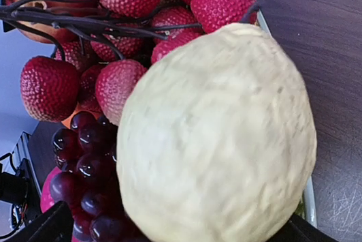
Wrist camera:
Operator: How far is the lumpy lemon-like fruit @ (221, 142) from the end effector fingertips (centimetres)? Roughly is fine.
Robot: 6
